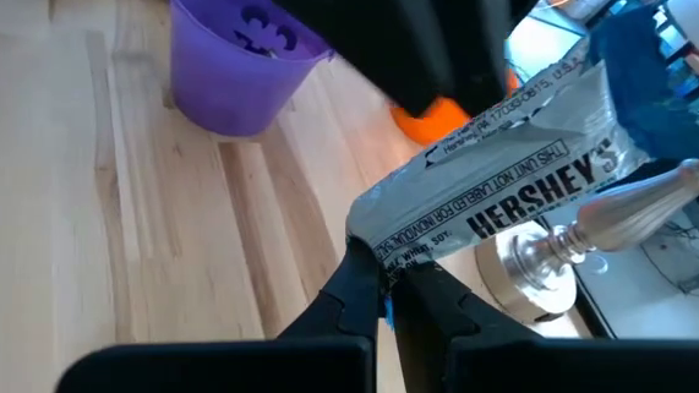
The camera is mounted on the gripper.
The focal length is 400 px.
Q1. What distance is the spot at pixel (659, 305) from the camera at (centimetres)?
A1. ~238.9 centimetres

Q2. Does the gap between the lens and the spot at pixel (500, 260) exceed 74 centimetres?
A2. no

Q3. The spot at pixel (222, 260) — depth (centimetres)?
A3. ~32.9 centimetres

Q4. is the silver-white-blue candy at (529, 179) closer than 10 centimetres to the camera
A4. yes

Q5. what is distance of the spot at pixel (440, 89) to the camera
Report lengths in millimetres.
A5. ~88 millimetres

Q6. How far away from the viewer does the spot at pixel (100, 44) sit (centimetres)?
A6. ~38.7 centimetres

